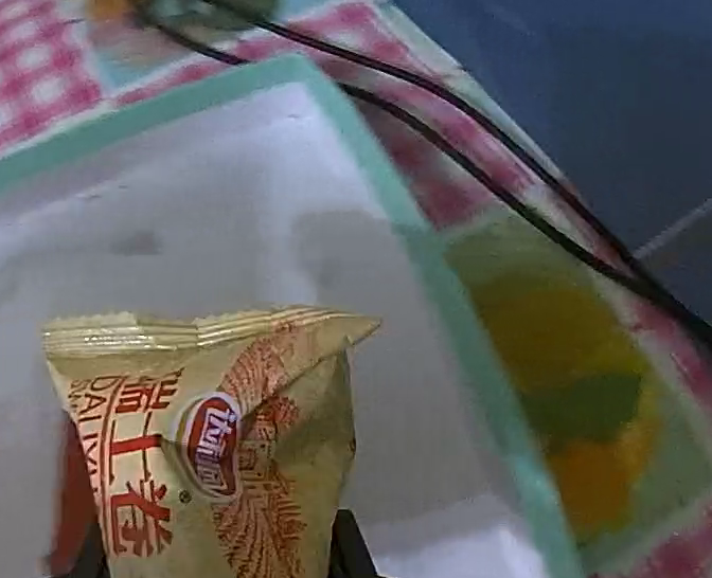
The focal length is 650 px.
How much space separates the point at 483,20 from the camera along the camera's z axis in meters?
0.275

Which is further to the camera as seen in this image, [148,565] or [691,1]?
[691,1]

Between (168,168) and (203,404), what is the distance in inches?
6.01

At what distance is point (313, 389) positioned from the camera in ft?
0.354

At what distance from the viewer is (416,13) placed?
276 mm

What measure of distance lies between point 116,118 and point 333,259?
91 mm

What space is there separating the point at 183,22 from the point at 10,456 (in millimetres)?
198

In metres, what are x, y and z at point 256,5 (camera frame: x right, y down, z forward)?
(-0.039, -0.129, 0.274)

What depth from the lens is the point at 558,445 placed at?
0.186 meters

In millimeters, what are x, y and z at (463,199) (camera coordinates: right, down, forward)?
(38, -31, 226)

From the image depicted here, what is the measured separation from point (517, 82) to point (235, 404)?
0.207 meters

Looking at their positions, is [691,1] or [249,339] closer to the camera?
[249,339]

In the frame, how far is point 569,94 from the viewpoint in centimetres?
25.4

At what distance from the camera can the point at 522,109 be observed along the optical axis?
24.9 centimetres

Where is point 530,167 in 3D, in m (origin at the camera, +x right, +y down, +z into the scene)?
(0.065, -0.044, 0.231)

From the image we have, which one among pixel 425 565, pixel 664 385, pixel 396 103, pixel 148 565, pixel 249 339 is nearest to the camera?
pixel 148 565

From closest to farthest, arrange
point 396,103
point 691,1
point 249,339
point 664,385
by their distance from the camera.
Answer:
point 249,339
point 664,385
point 396,103
point 691,1

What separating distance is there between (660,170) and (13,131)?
26.4 cm

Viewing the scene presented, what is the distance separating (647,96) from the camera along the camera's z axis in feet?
0.844

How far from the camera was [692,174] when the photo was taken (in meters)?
0.238

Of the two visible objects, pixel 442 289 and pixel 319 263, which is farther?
pixel 319 263

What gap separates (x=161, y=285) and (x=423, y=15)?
169 mm

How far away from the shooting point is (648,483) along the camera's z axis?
18.0 centimetres
